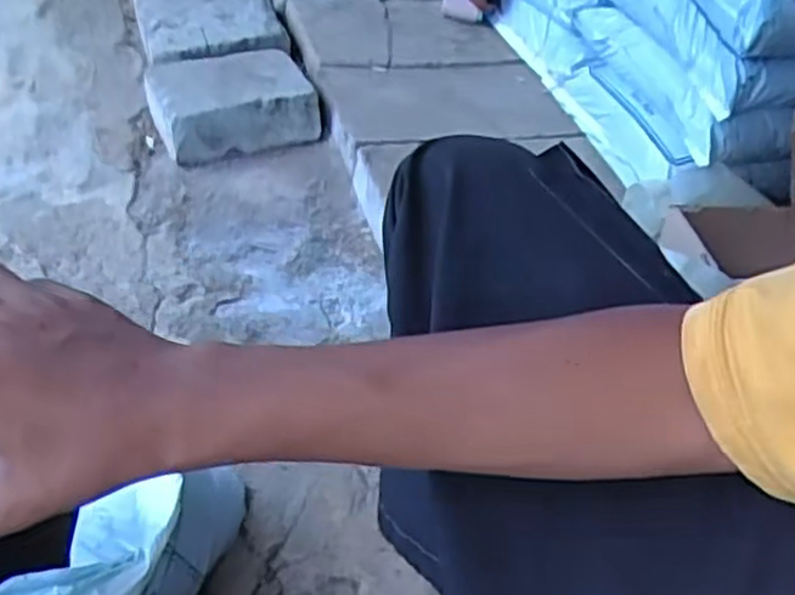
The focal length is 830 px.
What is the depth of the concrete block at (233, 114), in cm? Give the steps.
Edge pixels: (152, 119), (315, 89)
Real span ≈ 21.2 cm
Span in pixels = √((315 - 152)² + (119 - 89)²) = 166 px
Distance from the camera = focal length · real span / span in pixels = 830 · 21.2 / 166 = 106.0 cm
